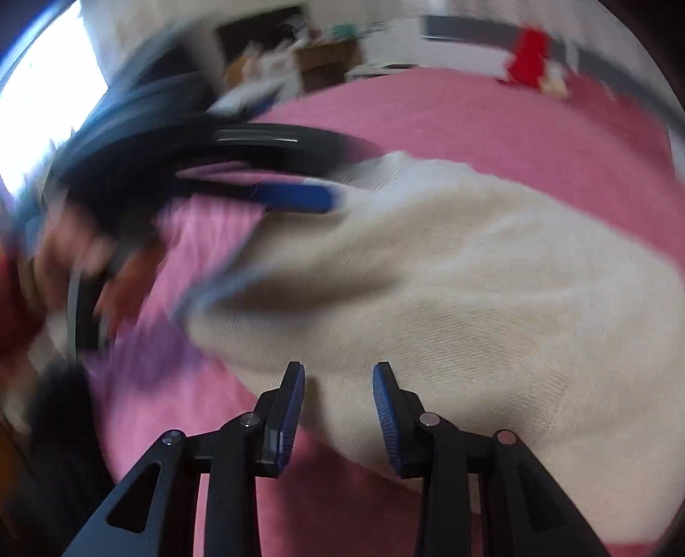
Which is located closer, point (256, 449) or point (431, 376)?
point (256, 449)

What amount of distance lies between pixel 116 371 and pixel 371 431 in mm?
315

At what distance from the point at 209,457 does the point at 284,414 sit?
1.18 inches

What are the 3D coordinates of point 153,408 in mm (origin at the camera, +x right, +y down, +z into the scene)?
(-182, 107, 199)

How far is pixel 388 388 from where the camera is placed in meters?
0.098

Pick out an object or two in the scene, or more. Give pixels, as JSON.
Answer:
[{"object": "sweater", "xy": [492, 309]}]

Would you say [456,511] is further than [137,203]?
No

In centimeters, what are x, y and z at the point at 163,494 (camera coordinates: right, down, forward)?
(-4.4, 4.9, 4.2)

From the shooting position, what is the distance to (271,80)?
1202mm

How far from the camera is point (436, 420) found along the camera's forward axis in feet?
0.248

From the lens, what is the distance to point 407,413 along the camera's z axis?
0.083 meters

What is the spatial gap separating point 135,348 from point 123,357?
2.8 centimetres

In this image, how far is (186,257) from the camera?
0.300m

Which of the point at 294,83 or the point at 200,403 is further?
the point at 294,83

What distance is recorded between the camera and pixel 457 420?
0.366ft

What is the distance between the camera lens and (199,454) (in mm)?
64

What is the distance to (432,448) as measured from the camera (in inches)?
2.64

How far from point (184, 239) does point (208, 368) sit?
7.88 inches
